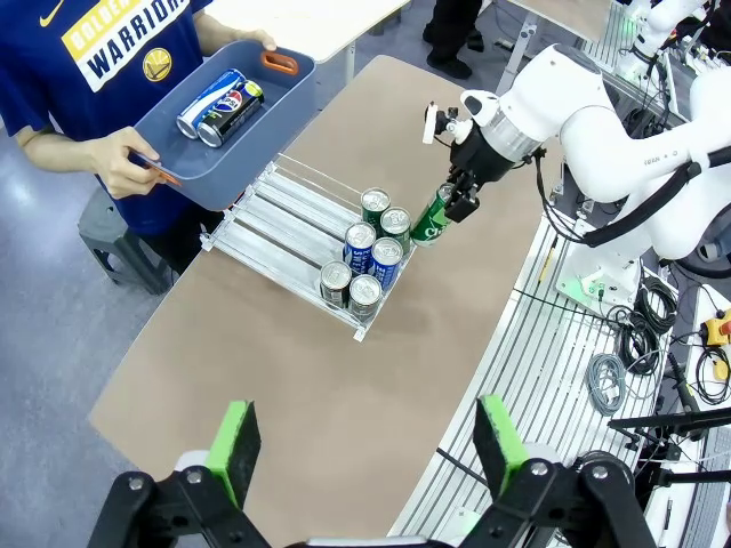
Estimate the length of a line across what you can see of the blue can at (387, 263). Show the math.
Actual size ≈ 4.5 cm
Opposite edges: (371, 259), (397, 267)
Apparent size = √((397 − 371)² + (267 − 259)²) = 27 px
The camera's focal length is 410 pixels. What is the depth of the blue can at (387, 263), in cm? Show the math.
Depth = focal length × actual size / apparent size = 410 × 4.5 / 27 = 68.3 cm
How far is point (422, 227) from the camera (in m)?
0.71
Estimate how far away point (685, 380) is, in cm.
84.6
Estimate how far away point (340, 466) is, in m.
0.67
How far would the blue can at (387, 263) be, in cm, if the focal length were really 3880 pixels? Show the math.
Depth = focal length × actual size / apparent size = 3880 × 4.5 / 27 = 646.7 cm
